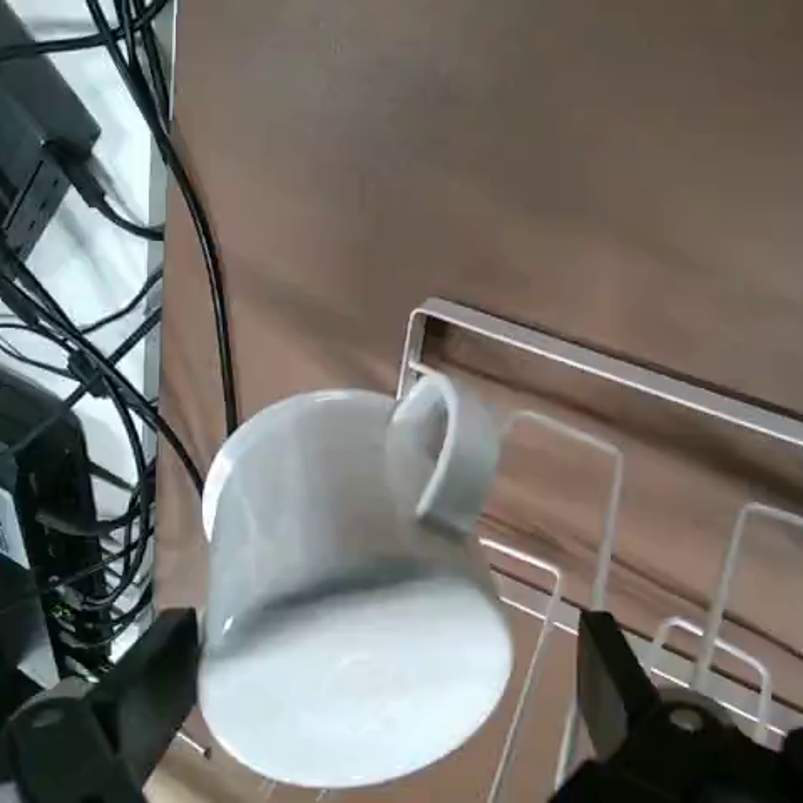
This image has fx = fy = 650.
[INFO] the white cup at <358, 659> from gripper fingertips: 27 millimetres
